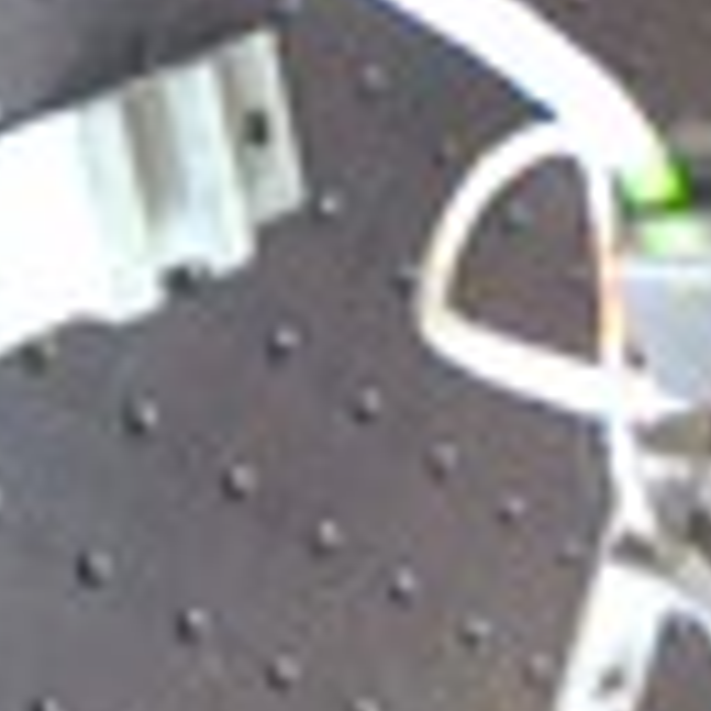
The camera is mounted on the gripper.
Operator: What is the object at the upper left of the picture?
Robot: It is a pale, ridged metal-like piece with a small dark hole near its end.
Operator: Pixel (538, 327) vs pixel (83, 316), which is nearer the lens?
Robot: Pixel (83, 316).
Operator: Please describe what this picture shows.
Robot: The picture is a blurry close-up of a dark surface with a regular pattern of small holes, on which pale metal-like parts and looping white cables can be seen.
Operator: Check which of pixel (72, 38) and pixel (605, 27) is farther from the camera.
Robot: Pixel (605, 27).
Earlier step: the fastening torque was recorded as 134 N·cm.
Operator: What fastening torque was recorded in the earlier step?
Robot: 134 N·cm
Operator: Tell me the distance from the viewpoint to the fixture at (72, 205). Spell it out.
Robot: Twenty-one centimetres.
